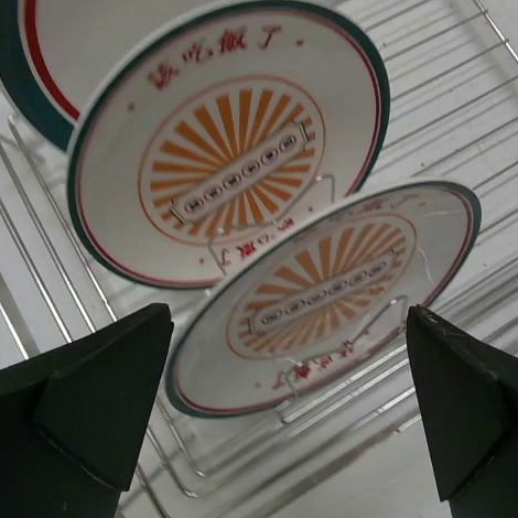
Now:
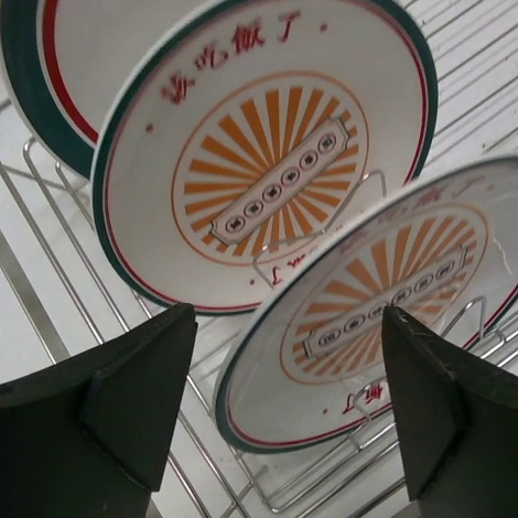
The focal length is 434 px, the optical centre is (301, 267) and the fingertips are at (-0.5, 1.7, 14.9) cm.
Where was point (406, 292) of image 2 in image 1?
[341, 284]
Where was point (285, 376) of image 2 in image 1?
[229, 348]
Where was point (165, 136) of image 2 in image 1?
[145, 116]
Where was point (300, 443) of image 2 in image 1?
[233, 412]
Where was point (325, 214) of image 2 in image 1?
[277, 206]
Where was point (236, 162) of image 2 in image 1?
[204, 149]
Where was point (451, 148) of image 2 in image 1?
[394, 162]
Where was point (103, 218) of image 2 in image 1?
[74, 189]
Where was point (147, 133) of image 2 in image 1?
[128, 112]
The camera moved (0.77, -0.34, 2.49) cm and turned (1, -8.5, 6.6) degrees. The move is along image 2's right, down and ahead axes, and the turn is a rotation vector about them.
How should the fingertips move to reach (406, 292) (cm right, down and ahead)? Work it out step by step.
In image 1: (341, 284)
Lens distortion: small
With the camera's turn undone = (341, 284) rotated by (-1, 8.5, -6.6) degrees = (409, 284)
Parallax in y = 284 − 292 = -8 px, too small to triangulate
Depth by eye ≈ 19.9 cm
Right of the camera = (x − centre x) × depth ÷ focal length = (406 − 301) × 19.9 ÷ 434 = 4.8 cm
Down from the camera = (y − centre y) × depth ÷ focal length = (292 − 267) × 19.9 ÷ 434 = 1.1 cm
From the fingertips = (right, down, depth) − fingertips = (4.8, 1.1, 19.9) − (-0.5, 1.7, 14.9) = (5.3, -0.6, 5.0) cm
Is that point where the fingertips would close? no
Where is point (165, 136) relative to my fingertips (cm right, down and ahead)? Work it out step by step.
In image 1: (145, 116)
Lens distortion: small
With the camera's turn undone = (145, 116) rotated by (-1, 8.5, -6.6) degrees = (200, 145)
Parallax in x = 200 − 165 = 35 px
Pixels from centre = 200 − 301 = -101 px
Depth = (focal length × move right − pixels from centre × move ahead) ÷ parallax = (434 × 0.77 − (-101) × 2.49) ÷ 35 = (334.18 − (-251.49)) ÷ 35 = 585.67 ÷ 35 = 16.7 cm
Right of the camera = (x − centre x) × depth ÷ focal length = (165 − 301) × 16.7 ÷ 434 = -5.2 cm
Down from the camera = (y − centre y) × depth ÷ focal length = (136 − 267) × 16.7 ÷ 434 = -5.0 cm
From the fingertips = (right, down, depth) − fingertips = (-5.2, -5.0, 16.7) − (-0.5, 1.7, 14.9) = (-4.7, -6.7, 1.8) cm
Is that point where the fingertips would close? no
